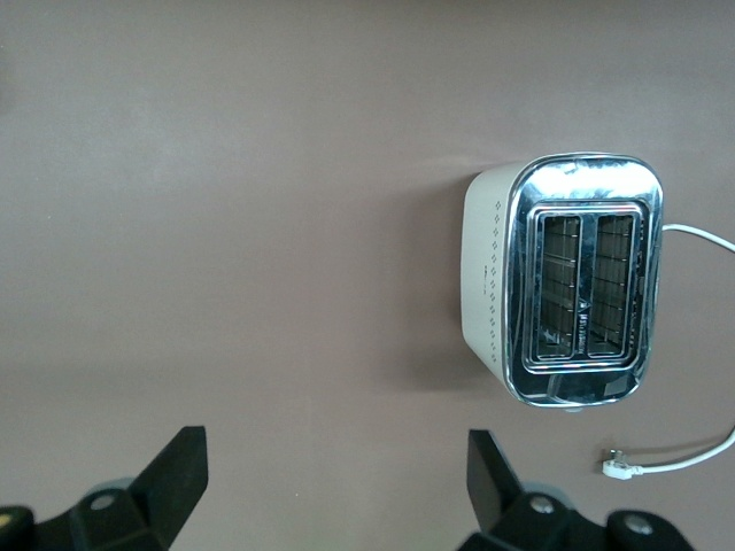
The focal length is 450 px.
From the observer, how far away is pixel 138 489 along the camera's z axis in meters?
0.116

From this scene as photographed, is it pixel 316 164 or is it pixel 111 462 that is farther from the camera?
pixel 111 462

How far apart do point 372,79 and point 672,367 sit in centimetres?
58.8

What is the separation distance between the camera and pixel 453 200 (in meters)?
0.582

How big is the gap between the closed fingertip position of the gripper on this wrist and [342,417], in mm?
478

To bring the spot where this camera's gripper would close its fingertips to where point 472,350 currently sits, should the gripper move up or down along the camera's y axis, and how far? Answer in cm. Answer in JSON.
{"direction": "down", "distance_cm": 3.5}

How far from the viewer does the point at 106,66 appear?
1.728 feet

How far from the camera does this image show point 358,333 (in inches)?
23.72

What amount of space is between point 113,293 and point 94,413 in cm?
17.1

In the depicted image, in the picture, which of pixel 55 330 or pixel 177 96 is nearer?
pixel 177 96

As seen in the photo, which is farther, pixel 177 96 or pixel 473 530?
pixel 473 530

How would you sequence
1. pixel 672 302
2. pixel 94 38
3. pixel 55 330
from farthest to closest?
1. pixel 672 302
2. pixel 55 330
3. pixel 94 38

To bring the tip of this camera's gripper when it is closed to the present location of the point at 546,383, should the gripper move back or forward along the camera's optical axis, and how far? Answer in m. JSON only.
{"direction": "forward", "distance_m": 0.274}

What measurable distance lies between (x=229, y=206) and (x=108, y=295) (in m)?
0.196

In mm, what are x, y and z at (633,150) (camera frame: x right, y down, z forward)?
(351, -169, 589)

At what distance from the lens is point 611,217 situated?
43.9 centimetres

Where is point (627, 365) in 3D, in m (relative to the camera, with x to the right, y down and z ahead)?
(0.258, 0.089, 0.442)

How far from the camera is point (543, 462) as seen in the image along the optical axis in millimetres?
655

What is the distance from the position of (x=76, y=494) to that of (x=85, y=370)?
0.184 meters

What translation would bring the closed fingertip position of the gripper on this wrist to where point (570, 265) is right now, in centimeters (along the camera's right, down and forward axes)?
(20.8, -7.1, 27.4)

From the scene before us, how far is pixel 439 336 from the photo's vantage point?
0.611 metres

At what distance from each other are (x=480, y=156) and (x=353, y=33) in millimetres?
219

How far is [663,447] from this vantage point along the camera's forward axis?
66.5 centimetres

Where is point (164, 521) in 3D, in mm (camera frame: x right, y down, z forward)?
(-58, 69, 123)

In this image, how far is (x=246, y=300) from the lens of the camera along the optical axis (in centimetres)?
58.5

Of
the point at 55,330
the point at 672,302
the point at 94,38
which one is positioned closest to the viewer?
the point at 94,38

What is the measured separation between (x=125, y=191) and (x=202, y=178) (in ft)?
0.318
